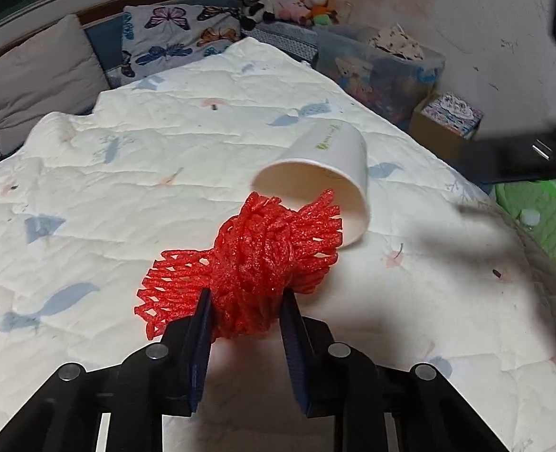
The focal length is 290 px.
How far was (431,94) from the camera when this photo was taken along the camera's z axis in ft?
2.895

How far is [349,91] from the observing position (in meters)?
0.954

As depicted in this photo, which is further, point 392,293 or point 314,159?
point 392,293

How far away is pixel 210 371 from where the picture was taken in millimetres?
143

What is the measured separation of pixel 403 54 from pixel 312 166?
90.9 centimetres

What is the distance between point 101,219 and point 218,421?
0.180m

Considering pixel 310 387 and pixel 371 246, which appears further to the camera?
pixel 371 246

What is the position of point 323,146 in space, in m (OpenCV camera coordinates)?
(0.028, -0.048, 0.172)

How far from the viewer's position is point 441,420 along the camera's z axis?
0.051 meters

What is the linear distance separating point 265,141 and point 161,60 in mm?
1158

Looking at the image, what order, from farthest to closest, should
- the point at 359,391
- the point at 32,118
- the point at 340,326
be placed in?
the point at 32,118 → the point at 340,326 → the point at 359,391

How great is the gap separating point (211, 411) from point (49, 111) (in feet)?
4.413

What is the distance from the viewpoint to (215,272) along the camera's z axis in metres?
0.116

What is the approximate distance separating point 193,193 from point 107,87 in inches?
49.25

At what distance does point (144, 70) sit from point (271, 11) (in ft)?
2.230

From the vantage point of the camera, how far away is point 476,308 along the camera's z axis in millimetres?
170

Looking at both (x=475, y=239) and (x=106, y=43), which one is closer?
(x=475, y=239)

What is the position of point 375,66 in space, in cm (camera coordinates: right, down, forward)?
(32.7, -50.4, 79.9)

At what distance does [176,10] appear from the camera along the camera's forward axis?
1.044 meters

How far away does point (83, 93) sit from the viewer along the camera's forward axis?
967mm

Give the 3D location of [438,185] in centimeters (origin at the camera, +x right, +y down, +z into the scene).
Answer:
(15.4, -3.7, 24.7)

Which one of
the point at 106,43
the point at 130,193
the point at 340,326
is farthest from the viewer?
the point at 106,43

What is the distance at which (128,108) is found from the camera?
31.8 centimetres
